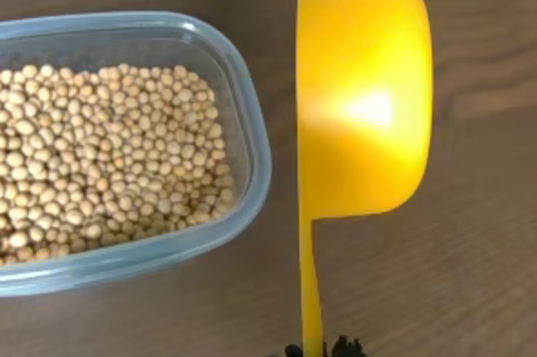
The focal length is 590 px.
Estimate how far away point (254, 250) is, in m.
0.336
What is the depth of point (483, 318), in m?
0.363
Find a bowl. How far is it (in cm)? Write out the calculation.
Location: (87, 40)
Opposite edges: (50, 17), (88, 282)
Apparent size = sqrt((88 - 50)**2 + (282 - 17)**2) = 268 px
True size ~ 12.1 cm
Distance from the camera = focal length * true size / apparent size = 590 * 12.1 / 268 = 26.6 cm
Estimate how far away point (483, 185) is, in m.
0.394
